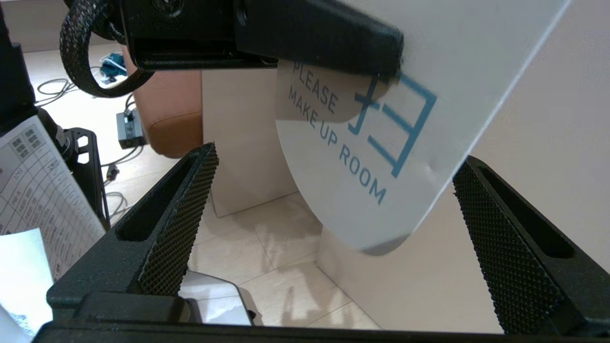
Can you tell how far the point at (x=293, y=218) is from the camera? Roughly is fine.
110cm.

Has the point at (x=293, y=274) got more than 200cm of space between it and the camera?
No.

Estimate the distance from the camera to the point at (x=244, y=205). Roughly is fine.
112cm.

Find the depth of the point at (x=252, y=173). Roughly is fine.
103cm.

